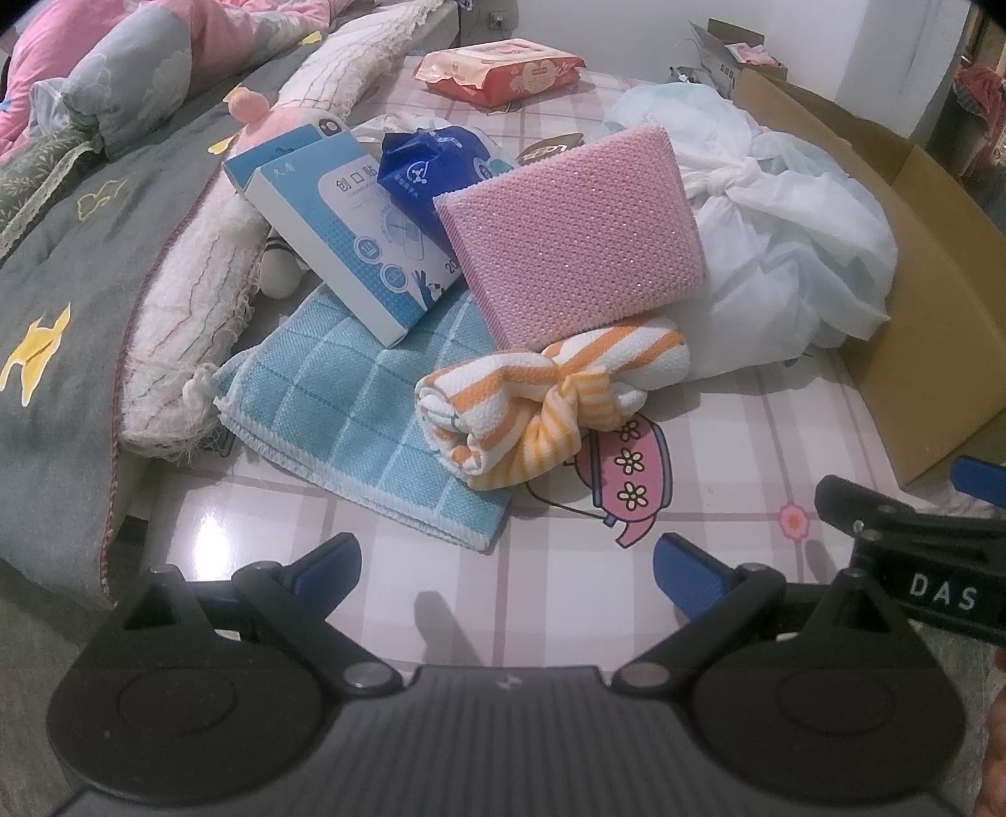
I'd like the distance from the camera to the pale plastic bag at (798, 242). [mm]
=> It's 200 mm away.
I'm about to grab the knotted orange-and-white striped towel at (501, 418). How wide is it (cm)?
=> Somewhere near 4.2 cm.
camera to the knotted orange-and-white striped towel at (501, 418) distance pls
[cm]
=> I'd estimate 16.9 cm.
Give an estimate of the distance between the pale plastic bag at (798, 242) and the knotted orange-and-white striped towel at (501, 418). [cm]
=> It's about 18.5 cm.
